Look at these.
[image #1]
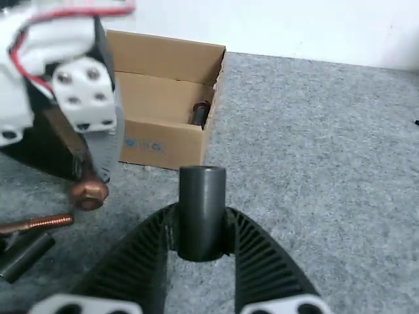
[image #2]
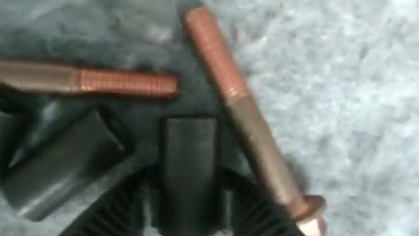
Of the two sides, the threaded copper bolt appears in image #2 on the right.
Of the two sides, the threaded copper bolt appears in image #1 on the left.
